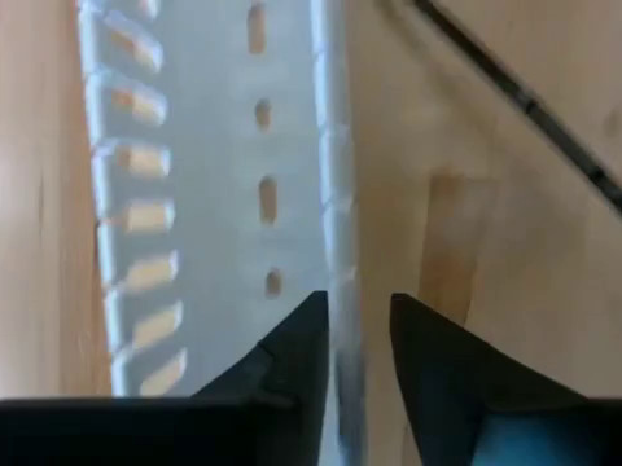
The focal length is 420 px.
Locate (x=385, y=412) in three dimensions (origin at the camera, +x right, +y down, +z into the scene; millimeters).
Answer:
(24, 59, 135)

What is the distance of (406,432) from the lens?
0.443 ft

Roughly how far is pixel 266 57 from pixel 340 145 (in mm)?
35

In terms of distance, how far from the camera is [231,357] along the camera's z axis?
0.13 m

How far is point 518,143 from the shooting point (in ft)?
0.41

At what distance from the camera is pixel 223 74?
0.420 ft

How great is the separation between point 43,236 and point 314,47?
0.11 meters

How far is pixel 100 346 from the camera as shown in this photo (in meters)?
0.14

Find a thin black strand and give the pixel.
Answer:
[552, 130]

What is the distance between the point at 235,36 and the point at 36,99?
7.0 centimetres

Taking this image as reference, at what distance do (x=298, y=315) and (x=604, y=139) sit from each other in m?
0.11

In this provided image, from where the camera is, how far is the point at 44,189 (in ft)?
0.46

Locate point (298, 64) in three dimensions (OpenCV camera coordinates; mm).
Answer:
(-4, -51, 126)

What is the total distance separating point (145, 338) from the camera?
0.436 feet

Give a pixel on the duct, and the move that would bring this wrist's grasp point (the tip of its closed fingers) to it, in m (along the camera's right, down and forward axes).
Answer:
(342, 280), offset (-0.004, -0.006, 0.017)

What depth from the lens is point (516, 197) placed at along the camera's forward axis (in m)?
0.13
